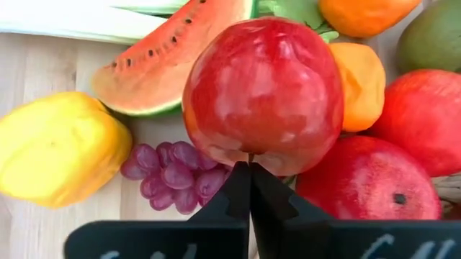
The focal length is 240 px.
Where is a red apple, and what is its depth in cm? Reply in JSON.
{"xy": [263, 93], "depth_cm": 8.8}
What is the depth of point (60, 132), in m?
0.137
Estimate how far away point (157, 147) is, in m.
0.182
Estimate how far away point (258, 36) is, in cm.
9.1
